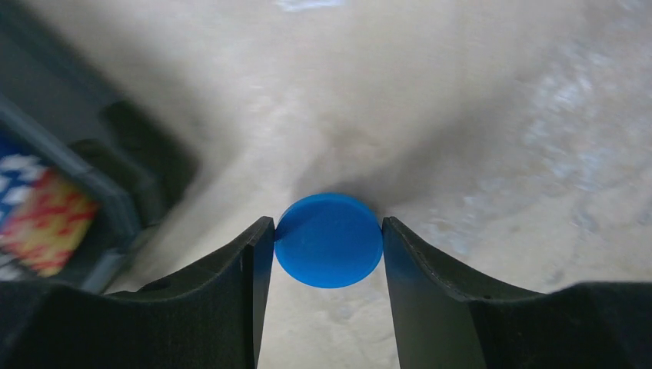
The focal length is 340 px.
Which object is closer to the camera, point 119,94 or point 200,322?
point 200,322

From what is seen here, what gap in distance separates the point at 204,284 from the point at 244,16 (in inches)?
4.33

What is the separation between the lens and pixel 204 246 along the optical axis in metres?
0.190

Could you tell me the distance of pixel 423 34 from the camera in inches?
5.04

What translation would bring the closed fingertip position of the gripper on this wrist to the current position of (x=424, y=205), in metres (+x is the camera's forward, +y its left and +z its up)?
(0.009, -0.045, 0.008)

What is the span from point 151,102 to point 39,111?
0.154ft

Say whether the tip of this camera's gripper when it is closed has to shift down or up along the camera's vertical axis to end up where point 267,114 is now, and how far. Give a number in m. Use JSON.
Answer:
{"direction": "up", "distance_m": 0.049}

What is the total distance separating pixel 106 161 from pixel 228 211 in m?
0.066

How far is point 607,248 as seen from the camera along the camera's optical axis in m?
0.155

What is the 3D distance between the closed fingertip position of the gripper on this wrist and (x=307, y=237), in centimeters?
1.2

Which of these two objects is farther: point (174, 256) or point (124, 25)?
point (174, 256)

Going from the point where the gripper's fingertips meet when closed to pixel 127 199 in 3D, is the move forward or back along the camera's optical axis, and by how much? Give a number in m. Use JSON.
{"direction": "back", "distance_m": 0.030}

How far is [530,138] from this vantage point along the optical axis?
0.139 m

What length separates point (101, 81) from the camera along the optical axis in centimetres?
15.2

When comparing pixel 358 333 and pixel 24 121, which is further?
pixel 358 333

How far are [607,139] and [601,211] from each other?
34 millimetres

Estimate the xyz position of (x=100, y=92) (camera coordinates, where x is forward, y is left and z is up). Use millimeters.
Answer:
(144, 101, 43)

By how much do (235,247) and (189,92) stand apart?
0.085m

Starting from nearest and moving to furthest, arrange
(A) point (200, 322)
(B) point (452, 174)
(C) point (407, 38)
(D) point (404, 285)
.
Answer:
(A) point (200, 322), (D) point (404, 285), (C) point (407, 38), (B) point (452, 174)

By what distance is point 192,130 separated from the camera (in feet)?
0.523

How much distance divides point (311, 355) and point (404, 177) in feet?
0.453

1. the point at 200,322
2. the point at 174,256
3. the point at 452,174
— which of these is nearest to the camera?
the point at 200,322

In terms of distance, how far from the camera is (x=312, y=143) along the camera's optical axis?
0.505 ft

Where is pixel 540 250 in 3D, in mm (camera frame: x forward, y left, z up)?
(160, -101, -30)

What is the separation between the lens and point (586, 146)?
0.137 meters

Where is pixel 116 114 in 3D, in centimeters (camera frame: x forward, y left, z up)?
(14.2, 9.3, 3.3)

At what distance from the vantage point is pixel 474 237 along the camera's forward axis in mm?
162
